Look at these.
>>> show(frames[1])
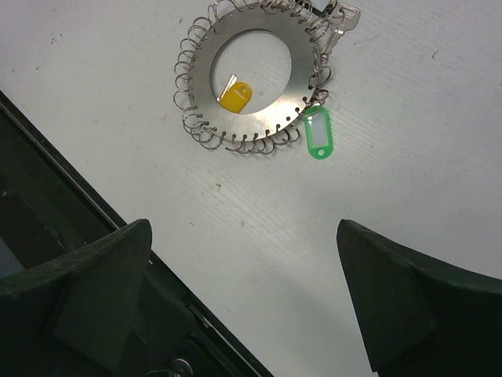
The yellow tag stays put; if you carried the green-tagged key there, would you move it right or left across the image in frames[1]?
left
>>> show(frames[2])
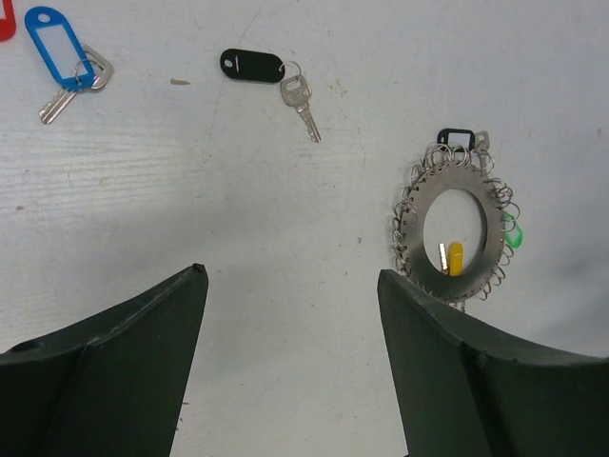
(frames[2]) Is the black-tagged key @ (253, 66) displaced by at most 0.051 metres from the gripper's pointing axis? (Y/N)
Y
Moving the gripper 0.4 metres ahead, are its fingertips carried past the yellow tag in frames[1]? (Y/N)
Y
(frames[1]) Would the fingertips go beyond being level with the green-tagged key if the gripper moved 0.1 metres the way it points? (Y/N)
N
